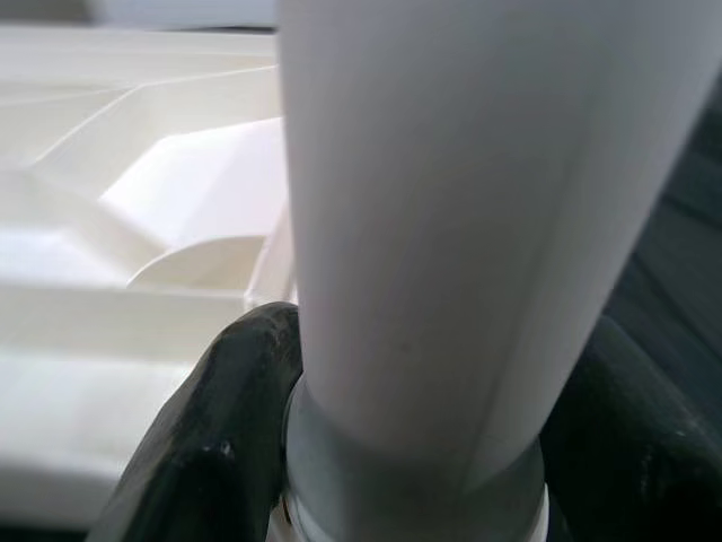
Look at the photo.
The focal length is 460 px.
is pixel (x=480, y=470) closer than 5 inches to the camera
yep
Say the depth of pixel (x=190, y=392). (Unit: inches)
2.4
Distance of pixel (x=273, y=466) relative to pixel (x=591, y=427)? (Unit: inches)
1.7
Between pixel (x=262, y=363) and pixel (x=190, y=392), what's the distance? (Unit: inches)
0.4
